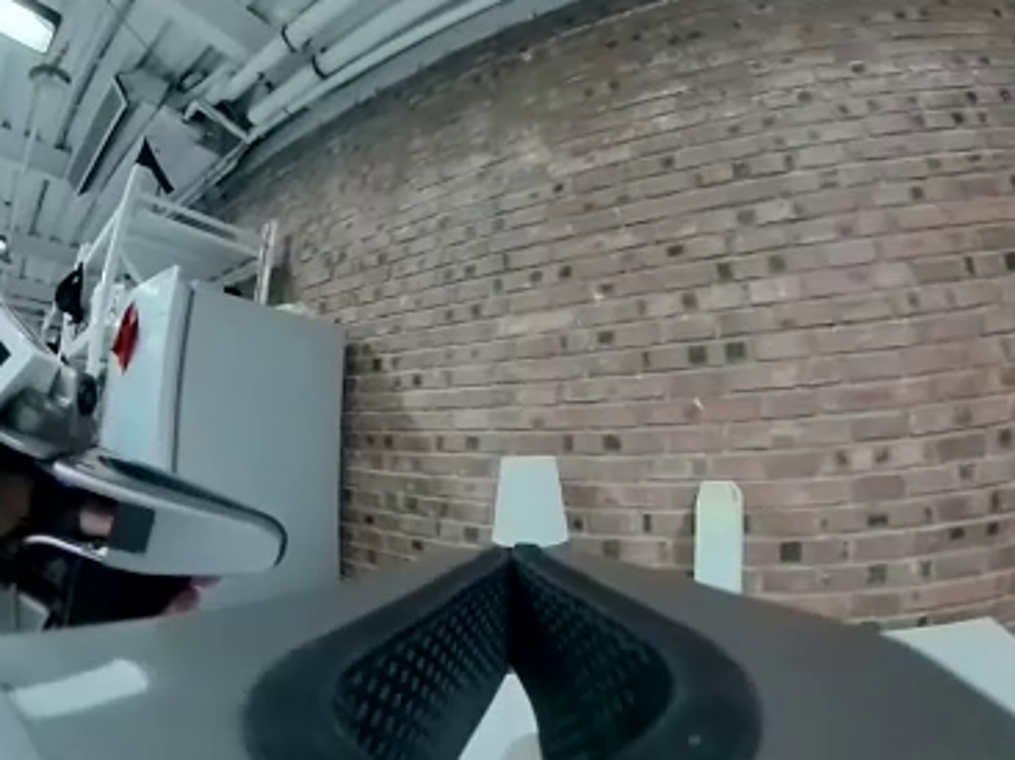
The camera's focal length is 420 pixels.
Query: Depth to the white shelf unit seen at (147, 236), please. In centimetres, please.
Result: 128 centimeters
